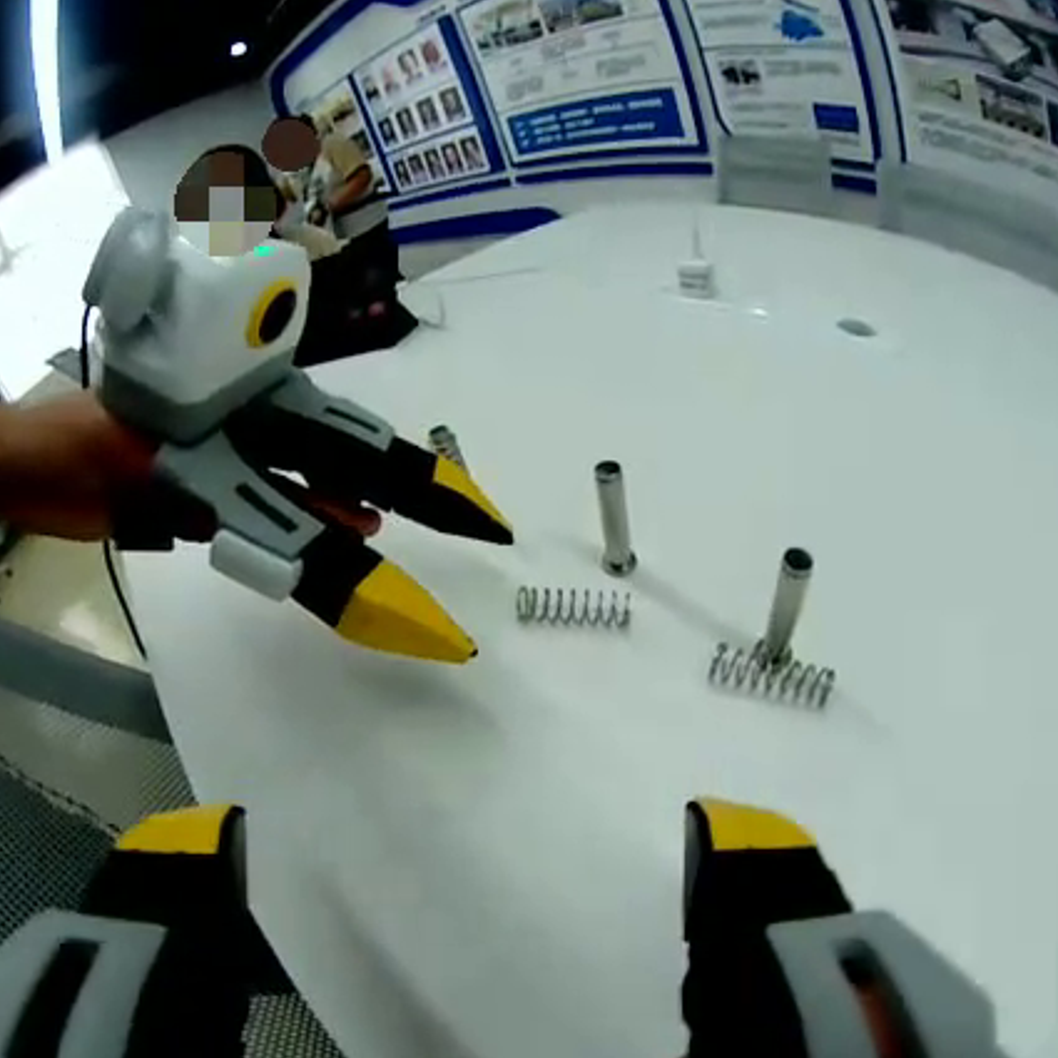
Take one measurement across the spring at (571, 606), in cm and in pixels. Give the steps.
Real size ~ 5.4 cm
Edge pixels: (516, 604), (630, 610)
Size in pixels = sqrt((630 - 516)**2 + (610 - 604)**2) = 114 px
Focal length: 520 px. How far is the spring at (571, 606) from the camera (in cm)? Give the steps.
Distance from the camera = focal length * real size / size in pixels = 520 * 5.4 / 114 = 24.6 cm
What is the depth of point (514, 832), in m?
0.173
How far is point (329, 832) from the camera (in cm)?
19.1
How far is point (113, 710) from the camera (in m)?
0.268
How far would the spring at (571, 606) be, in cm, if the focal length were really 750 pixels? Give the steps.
Distance from the camera = focal length * real size / size in pixels = 750 * 5.4 / 114 = 35.5 cm
